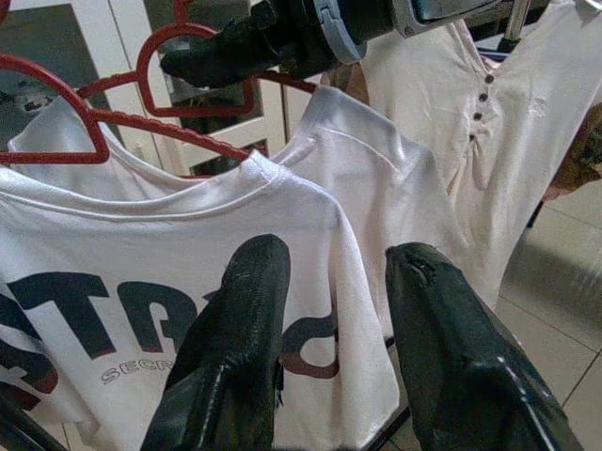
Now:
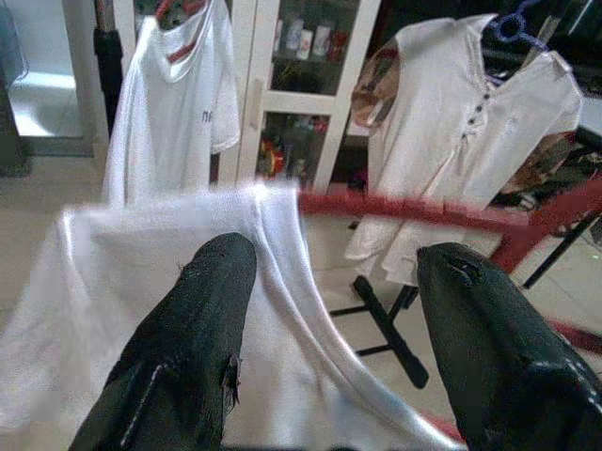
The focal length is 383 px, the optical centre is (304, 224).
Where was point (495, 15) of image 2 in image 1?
out of view
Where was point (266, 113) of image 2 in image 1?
[192, 168]
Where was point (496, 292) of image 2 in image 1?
on the gripper
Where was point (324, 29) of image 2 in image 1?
hidden
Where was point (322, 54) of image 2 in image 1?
hidden
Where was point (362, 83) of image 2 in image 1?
hidden
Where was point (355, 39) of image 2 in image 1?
hidden
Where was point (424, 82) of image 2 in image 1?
[402, 86]
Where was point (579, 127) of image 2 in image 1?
out of view
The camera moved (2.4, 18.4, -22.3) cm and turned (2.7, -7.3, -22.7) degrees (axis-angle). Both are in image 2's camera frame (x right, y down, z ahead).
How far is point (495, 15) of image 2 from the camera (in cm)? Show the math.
In image 1: out of view, so can't triangulate
Estimated depth ≈ 62.0 cm
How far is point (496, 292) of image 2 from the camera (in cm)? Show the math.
In image 1: it moves with the camera, so can't triangulate
Estimated depth ≈ 7.2 cm
